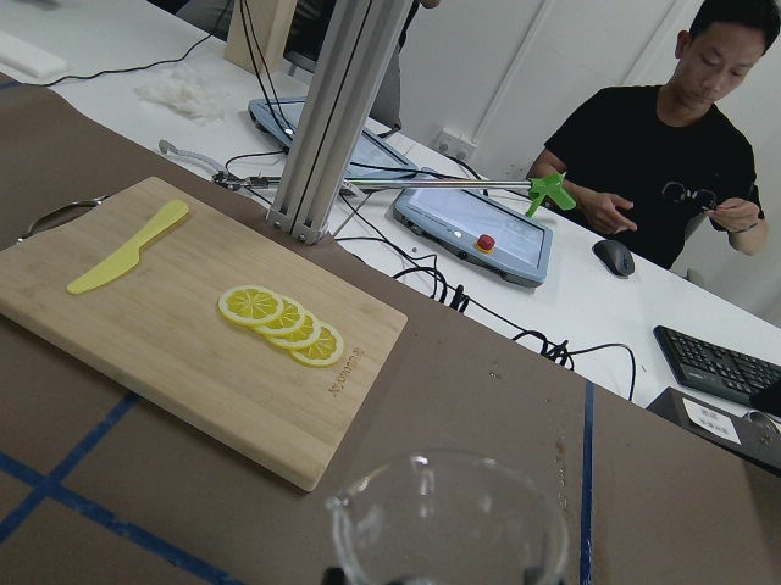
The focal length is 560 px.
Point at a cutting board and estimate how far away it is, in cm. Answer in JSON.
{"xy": [150, 328], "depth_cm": 47.6}
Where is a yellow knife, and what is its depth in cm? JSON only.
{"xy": [175, 210], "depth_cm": 59.4}
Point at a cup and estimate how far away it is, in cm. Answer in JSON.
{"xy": [441, 517], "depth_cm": 27.2}
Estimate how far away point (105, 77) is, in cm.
100.0
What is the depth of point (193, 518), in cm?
39.1
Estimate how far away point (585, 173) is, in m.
1.559
